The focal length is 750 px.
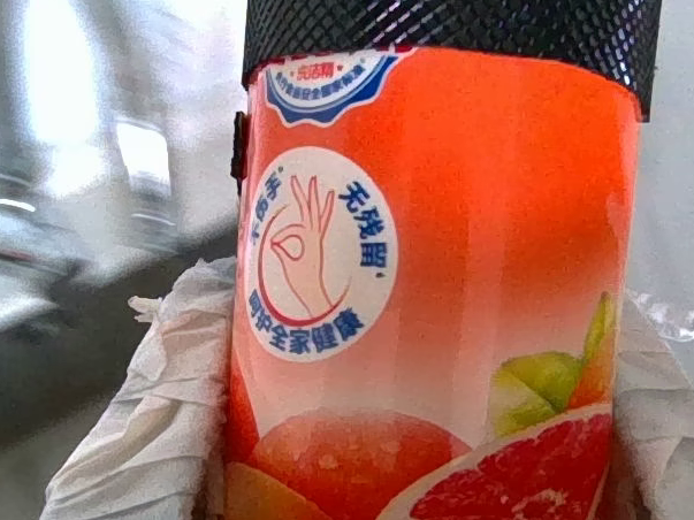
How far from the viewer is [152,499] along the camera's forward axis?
0.284ft

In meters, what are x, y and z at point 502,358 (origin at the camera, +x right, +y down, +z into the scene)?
(0.019, 0.012, 0.090)

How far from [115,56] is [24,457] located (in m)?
0.394

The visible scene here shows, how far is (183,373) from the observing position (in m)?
0.108

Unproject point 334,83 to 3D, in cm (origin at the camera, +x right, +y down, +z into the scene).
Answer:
(-0.2, -2.1, 9.2)

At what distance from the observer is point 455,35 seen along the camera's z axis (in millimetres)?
89

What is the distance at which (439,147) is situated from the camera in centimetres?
8.9

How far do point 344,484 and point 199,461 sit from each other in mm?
19

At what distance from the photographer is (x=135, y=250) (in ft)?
2.187

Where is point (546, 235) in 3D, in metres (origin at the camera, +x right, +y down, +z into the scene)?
(0.024, -0.003, 0.091)

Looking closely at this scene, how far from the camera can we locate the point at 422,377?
89 mm

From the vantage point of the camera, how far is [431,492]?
0.293ft

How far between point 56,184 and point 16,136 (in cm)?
14.0

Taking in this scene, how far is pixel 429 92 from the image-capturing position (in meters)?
0.089

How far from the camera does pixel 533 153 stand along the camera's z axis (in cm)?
9.0

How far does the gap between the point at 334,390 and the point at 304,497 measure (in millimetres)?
15

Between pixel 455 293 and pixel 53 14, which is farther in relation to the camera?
pixel 53 14

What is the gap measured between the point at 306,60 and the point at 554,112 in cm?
3.0

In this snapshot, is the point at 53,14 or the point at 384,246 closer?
the point at 384,246

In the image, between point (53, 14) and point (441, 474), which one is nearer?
point (441, 474)
